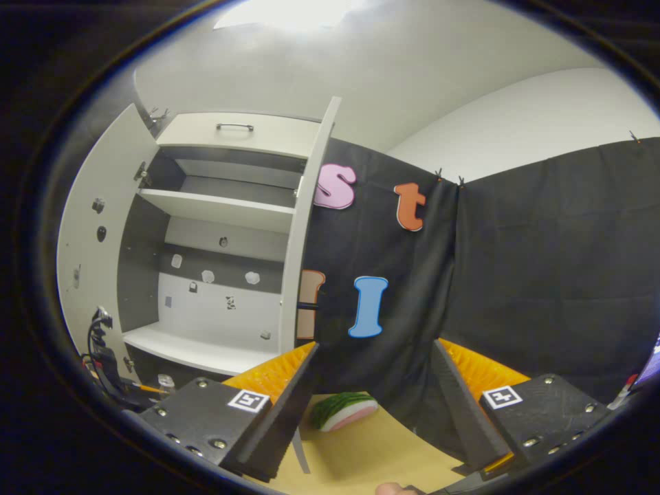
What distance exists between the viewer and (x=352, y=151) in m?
0.926

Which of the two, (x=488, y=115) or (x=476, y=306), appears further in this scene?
(x=488, y=115)

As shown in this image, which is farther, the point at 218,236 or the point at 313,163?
the point at 218,236

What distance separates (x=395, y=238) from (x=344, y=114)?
1.630 metres

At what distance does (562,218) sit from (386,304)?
860mm

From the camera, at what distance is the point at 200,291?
65.8 cm

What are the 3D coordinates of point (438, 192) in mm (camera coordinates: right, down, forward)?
(557, -337, 1012)

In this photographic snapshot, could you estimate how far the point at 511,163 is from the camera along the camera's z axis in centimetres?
81.2

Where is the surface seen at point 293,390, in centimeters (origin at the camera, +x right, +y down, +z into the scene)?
(-2.3, 8.0, 8.8)

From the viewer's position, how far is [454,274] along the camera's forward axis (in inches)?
36.58

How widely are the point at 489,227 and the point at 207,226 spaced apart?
1.152 meters

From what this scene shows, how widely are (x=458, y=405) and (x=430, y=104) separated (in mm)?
2121

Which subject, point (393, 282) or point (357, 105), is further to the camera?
point (357, 105)

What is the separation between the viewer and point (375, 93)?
4.612 ft

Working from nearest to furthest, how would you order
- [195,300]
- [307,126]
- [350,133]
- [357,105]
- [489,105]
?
[307,126] → [195,300] → [489,105] → [357,105] → [350,133]

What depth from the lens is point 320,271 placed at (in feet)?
2.773

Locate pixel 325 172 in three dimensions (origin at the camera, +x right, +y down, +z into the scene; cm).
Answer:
(-2.9, -35.2, 86.6)

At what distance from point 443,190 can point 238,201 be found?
3.320 feet

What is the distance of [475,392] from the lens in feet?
0.206

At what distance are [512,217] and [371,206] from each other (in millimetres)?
637

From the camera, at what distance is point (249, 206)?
0.457 metres

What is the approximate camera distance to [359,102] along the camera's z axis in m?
1.548

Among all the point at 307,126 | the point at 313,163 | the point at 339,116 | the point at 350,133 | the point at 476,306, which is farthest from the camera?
the point at 350,133
